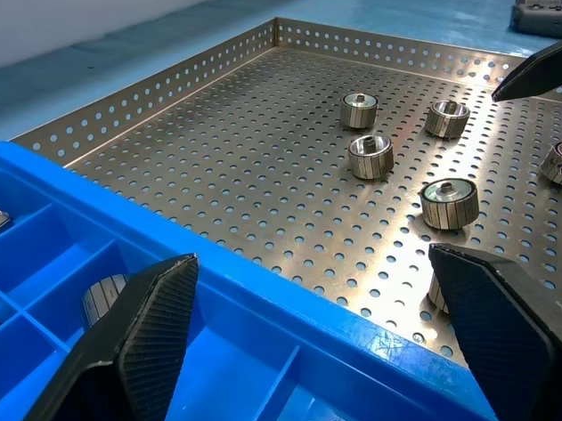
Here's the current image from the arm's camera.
Is it point (x=251, y=345) or point (x=43, y=262) that's closer to the camera?
point (x=251, y=345)
Which is more close to camera, point (x=131, y=249) or point (x=492, y=125)?
point (x=131, y=249)
What's the distance from my viewpoint to point (x=21, y=343)?
16.0 centimetres
